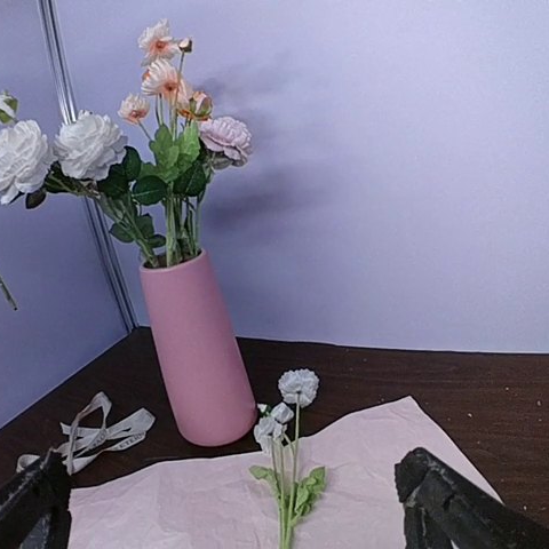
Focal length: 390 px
How far to the left or right of where the gripper is pointing is the vase near [198, 355]? A rough figure will do.
Answer:
Left by 4 cm.
